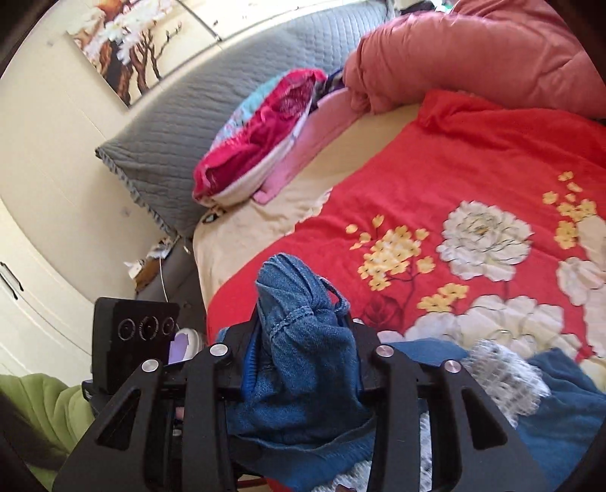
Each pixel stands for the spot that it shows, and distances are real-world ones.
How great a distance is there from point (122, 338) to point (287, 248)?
29.1 cm

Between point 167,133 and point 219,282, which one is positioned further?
point 167,133

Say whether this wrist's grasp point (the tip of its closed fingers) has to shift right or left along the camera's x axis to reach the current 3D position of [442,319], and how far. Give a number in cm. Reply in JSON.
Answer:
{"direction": "right", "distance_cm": 12.7}

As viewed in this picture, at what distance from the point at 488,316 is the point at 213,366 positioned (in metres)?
0.21

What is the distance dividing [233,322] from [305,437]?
0.27 m

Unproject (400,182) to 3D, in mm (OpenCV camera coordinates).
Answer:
(153, -102, 324)

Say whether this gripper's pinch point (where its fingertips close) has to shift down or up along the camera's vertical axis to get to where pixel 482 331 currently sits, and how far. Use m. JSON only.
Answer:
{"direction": "down", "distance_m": 0.033}

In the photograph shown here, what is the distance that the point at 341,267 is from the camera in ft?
0.96

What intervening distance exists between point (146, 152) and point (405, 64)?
3.176 ft

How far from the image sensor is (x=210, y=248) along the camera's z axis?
61.3cm

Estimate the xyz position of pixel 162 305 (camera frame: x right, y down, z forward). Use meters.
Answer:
(-0.121, 0.049, 0.174)

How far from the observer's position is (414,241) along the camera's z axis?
256 mm

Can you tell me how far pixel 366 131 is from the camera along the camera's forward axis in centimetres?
59.1

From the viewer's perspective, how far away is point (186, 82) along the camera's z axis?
743mm

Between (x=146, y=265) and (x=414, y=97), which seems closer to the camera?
(x=414, y=97)

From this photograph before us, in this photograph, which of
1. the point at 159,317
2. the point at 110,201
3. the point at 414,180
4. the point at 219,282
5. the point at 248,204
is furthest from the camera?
the point at 110,201

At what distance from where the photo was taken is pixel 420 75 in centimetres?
37.6

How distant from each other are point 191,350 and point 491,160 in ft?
3.06

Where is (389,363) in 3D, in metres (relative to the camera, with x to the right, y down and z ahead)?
(0.030, 0.039, 0.068)

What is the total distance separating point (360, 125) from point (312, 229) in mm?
470

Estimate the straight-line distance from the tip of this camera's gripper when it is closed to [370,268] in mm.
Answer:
164

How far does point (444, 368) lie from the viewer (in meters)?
0.06

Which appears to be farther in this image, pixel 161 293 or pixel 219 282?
pixel 161 293

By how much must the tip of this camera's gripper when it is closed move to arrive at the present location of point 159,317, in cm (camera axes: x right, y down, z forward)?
(-12.3, 2.2, 3.9)

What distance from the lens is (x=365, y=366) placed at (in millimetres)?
73

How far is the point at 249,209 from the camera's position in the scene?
0.65m

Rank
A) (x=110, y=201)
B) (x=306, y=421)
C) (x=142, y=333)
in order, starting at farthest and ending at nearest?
(x=110, y=201) → (x=142, y=333) → (x=306, y=421)
